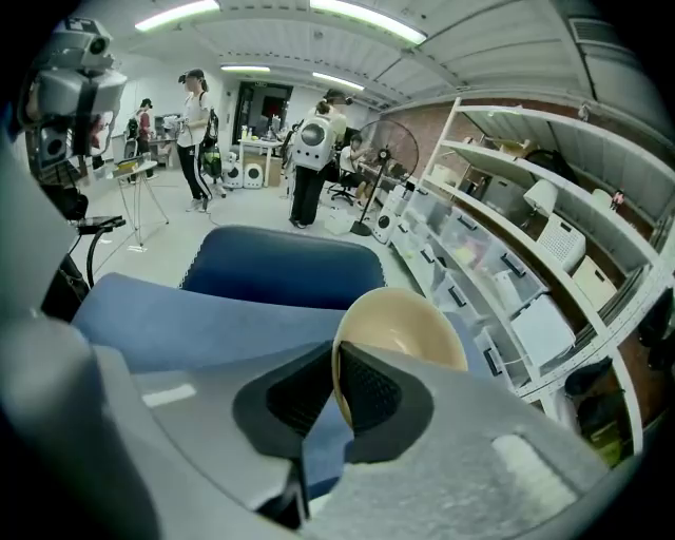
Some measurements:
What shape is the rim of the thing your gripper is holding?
Round

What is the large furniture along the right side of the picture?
A white shelving unit

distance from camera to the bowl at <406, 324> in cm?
13.8

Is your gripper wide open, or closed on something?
Closed on something

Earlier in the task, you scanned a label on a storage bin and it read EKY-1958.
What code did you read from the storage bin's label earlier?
The label on the storage bin read EKY-1958.

